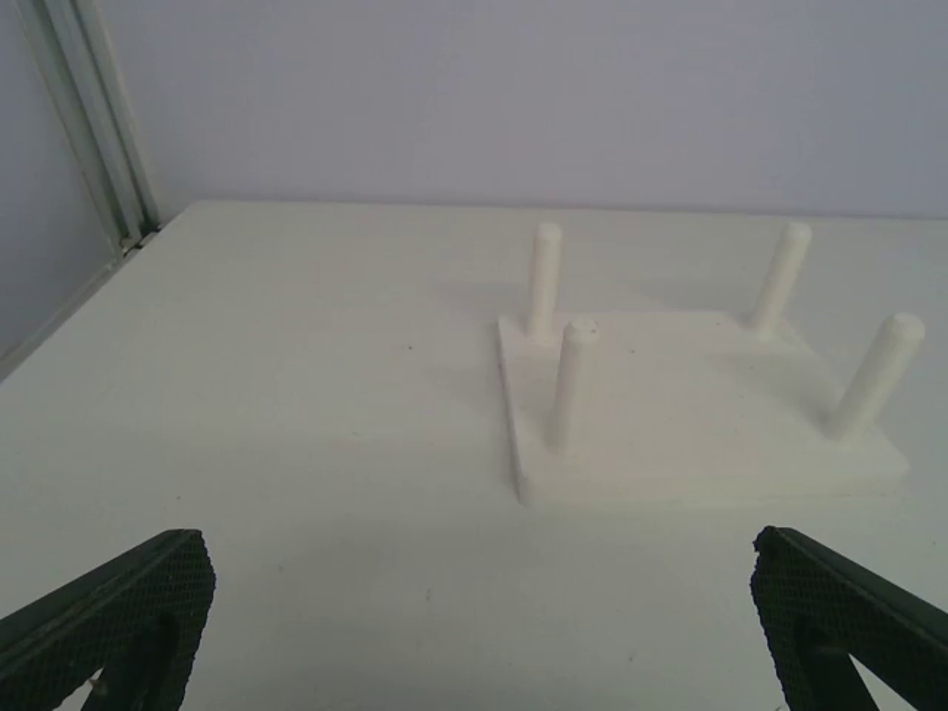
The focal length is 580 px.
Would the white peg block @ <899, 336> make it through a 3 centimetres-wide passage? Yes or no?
Yes

